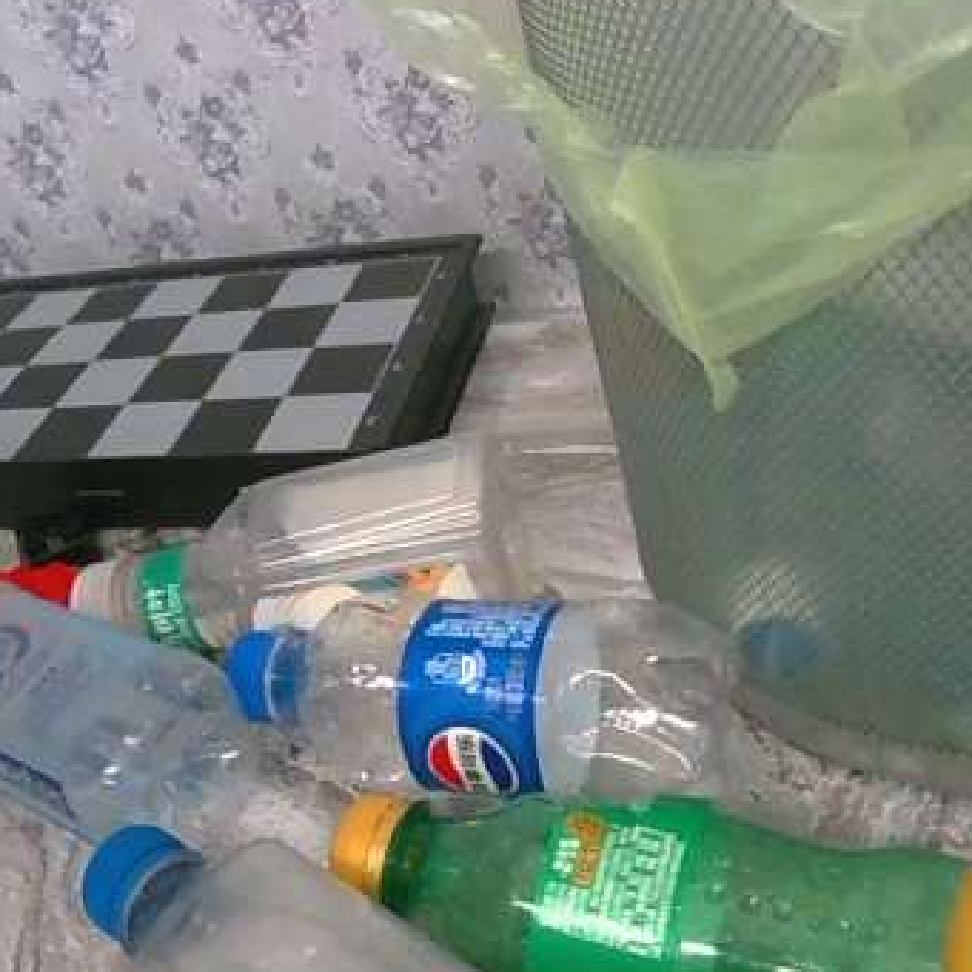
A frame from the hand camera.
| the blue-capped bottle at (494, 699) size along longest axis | 15.2cm |
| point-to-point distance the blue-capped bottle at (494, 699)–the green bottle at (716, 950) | 9.3cm |
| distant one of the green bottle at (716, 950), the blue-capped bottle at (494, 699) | The blue-capped bottle |
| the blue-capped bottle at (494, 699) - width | 5.3cm |
